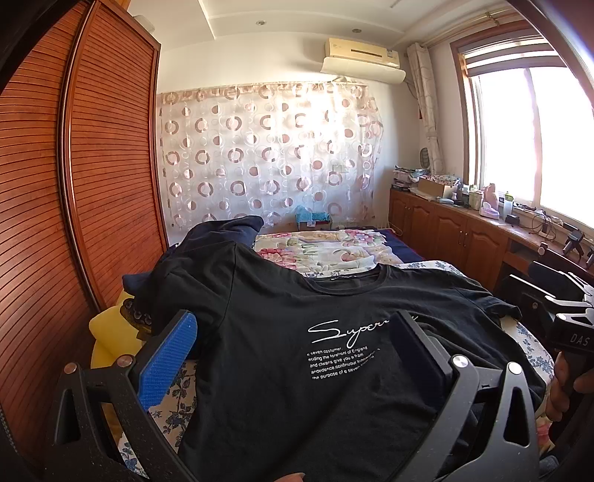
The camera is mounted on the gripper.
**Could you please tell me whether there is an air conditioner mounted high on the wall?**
Yes, there is an air conditioner mounted high on the wall.

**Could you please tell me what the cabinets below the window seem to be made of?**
They seem to be made of wood.

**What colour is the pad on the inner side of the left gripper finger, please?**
Blue

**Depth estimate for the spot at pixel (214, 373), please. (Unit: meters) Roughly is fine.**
0.24 m

